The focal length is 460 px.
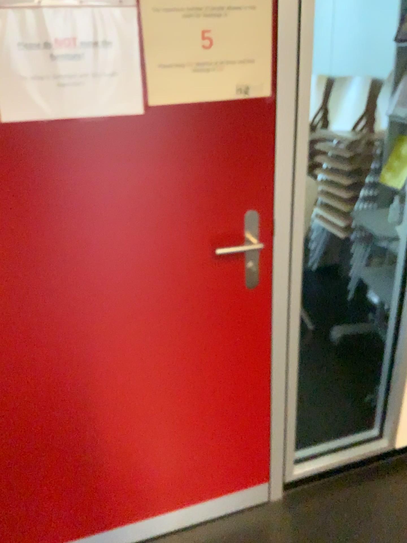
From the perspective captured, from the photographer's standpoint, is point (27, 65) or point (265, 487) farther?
point (265, 487)

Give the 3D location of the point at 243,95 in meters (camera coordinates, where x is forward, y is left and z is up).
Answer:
(1.09, -0.10, 0.40)

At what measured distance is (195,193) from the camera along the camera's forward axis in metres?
1.15

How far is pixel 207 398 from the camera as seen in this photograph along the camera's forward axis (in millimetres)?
1427

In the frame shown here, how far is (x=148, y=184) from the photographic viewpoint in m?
1.11

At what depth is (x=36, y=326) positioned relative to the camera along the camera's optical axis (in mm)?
1164

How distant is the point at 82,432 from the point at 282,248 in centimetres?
78

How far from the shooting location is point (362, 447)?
5.82ft

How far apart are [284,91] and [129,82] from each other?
377 mm

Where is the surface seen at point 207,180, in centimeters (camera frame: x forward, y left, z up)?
(115, -1, 21)

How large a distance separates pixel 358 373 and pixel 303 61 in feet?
5.62

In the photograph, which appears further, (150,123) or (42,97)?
(150,123)

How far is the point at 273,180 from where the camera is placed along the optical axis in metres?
1.21

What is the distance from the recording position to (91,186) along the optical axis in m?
1.07

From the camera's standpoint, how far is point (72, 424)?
4.30ft

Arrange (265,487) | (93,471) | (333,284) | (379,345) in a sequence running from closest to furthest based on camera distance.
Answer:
(93,471)
(265,487)
(379,345)
(333,284)

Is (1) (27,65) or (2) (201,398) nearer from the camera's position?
(1) (27,65)

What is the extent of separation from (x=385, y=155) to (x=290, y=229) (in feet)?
5.49

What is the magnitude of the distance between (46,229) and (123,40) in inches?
17.7

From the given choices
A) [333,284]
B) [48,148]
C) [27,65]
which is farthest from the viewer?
[333,284]

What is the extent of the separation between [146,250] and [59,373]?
0.41 meters

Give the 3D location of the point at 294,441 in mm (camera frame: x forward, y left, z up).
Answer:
(1952, -390, -744)

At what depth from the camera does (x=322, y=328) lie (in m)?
2.75
